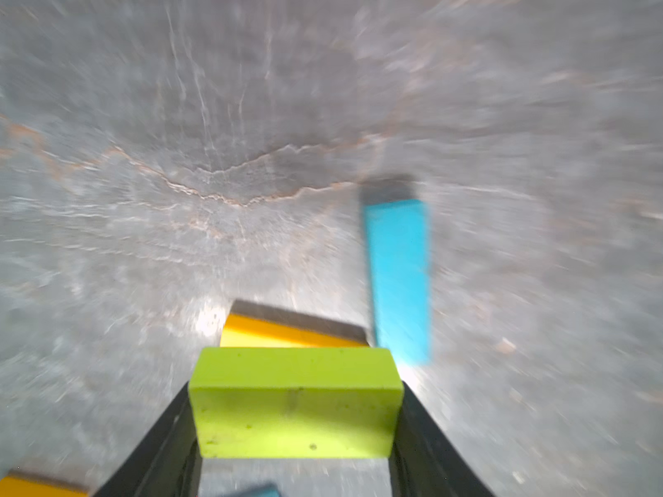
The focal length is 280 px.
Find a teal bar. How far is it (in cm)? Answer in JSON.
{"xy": [396, 220], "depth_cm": 14.5}
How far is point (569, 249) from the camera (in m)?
0.16
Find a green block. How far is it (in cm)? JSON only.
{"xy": [278, 402], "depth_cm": 7.8}
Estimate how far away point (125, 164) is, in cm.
15.1
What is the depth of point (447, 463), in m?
0.06
